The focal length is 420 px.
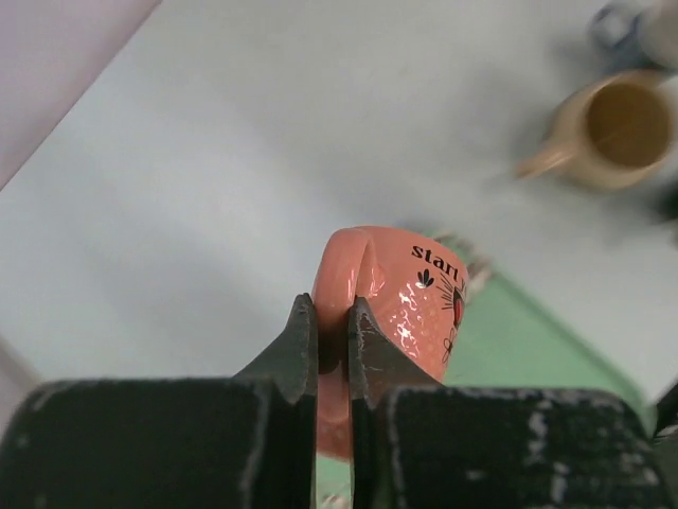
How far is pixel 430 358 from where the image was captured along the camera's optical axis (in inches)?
6.04

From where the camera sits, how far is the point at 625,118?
1.275 ft

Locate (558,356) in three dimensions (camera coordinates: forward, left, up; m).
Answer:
(0.427, -0.224, -0.103)

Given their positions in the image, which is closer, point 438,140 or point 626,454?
point 626,454

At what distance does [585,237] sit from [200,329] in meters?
0.426

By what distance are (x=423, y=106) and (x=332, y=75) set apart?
0.347ft

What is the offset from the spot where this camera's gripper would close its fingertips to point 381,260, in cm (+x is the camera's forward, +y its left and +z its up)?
(0.8, -1.7, 1.7)

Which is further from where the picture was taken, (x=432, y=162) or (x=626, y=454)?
(x=432, y=162)

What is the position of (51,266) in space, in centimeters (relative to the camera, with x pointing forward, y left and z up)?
(48.1, 34.2, -1.0)

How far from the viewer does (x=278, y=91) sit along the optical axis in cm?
45.9

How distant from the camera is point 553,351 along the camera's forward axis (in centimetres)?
42.7

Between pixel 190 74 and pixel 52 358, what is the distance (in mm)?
367

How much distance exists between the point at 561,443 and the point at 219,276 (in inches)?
18.02

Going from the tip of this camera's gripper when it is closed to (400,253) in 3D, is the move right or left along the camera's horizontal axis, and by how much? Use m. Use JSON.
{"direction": "right", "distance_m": 0.025}

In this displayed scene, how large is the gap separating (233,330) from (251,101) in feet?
0.841

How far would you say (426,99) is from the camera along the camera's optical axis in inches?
17.47

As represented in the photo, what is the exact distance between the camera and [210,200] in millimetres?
464

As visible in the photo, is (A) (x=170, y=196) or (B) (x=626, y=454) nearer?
(B) (x=626, y=454)

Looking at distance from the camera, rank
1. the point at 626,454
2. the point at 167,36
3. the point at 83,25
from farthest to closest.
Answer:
the point at 167,36, the point at 83,25, the point at 626,454

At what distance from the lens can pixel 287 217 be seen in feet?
1.497

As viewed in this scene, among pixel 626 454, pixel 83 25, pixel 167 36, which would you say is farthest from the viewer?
pixel 167 36

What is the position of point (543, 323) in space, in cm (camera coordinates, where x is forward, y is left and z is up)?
(42.9, -21.0, -6.9)

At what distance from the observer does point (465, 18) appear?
0.441 m

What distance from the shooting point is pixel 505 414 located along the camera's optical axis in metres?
0.033

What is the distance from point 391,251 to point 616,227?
37.4 cm

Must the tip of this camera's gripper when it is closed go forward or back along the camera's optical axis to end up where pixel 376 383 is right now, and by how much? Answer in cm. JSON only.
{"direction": "back", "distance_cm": 7.2}

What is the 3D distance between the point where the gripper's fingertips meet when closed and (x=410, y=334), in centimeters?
2.8
